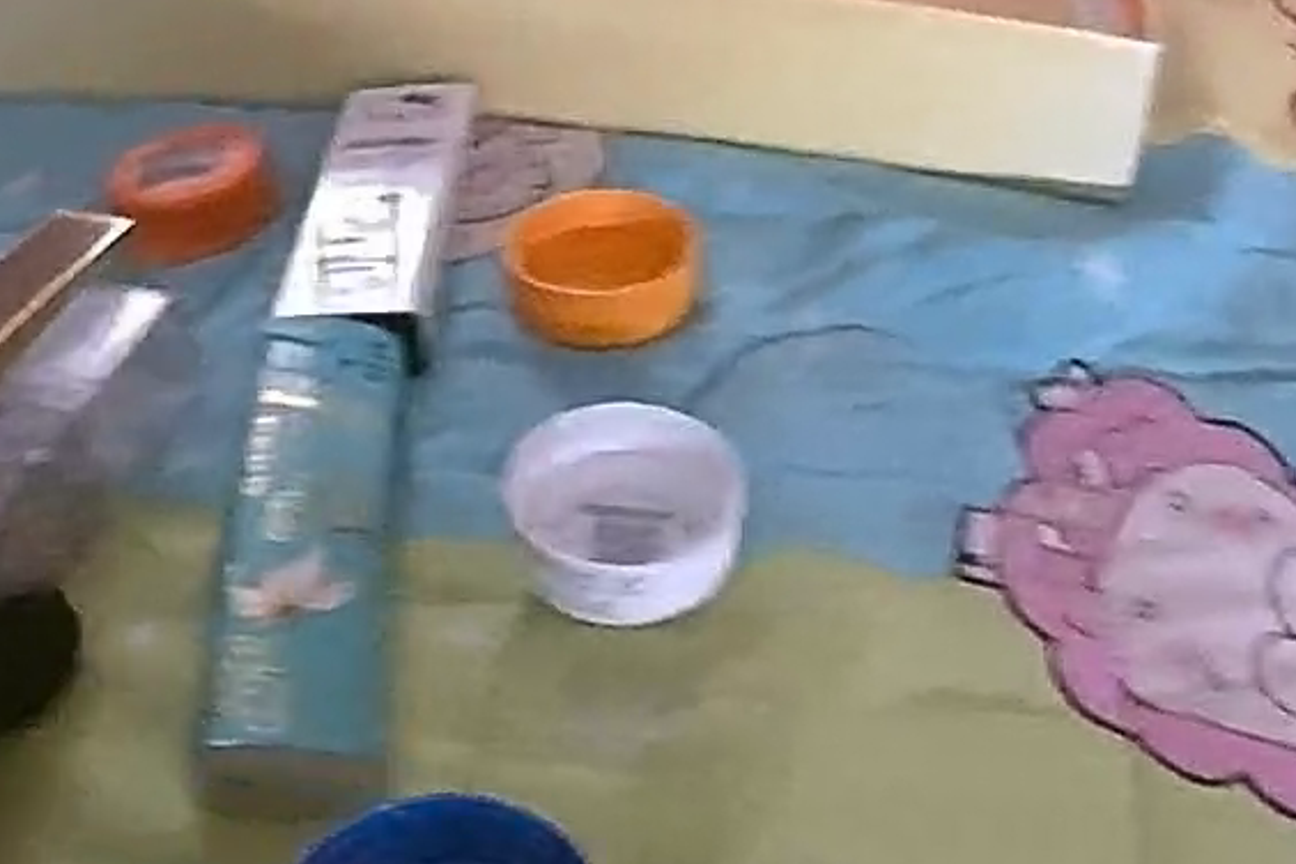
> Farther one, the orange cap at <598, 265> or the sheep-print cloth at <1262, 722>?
the orange cap
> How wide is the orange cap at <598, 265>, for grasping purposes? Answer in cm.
about 3 centimetres
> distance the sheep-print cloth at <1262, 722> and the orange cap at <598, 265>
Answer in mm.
about 123 millimetres
